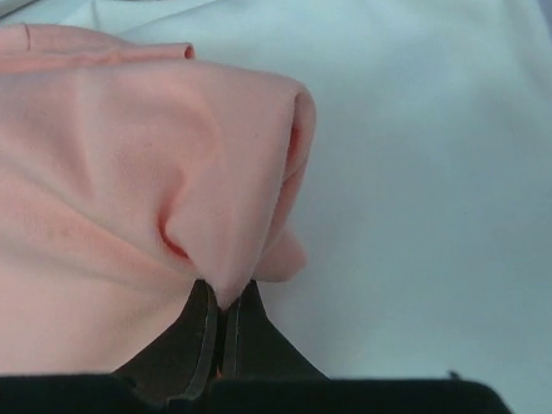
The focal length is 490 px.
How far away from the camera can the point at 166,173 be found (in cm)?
15.0

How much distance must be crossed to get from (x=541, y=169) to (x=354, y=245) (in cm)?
8.0

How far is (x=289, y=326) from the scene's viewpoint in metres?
0.209

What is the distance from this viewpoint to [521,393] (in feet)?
0.676

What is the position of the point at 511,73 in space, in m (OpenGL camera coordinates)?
(0.095, 0.054, -0.205)

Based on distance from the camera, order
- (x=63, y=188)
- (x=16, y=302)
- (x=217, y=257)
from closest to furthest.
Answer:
(x=217, y=257)
(x=63, y=188)
(x=16, y=302)

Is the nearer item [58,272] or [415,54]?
[58,272]

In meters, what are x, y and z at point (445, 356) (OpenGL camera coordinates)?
(0.070, -0.062, -0.204)

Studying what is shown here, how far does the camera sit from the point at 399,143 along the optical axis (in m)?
0.208

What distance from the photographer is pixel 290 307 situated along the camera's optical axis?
0.209 meters

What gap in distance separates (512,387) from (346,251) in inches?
3.49

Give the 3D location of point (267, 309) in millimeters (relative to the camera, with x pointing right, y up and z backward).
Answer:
(-4, -44, -209)

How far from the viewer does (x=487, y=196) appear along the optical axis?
0.203 metres

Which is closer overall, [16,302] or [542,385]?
[16,302]

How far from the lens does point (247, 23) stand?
0.214 metres

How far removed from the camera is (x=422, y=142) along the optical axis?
0.207 meters

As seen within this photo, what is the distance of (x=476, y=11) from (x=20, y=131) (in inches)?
7.13

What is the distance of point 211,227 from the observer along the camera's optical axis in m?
0.133

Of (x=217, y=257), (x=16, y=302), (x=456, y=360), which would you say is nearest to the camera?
(x=217, y=257)

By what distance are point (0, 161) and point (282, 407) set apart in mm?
165

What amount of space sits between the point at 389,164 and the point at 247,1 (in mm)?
93

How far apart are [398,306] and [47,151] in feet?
0.483

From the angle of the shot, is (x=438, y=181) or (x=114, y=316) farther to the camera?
(x=438, y=181)
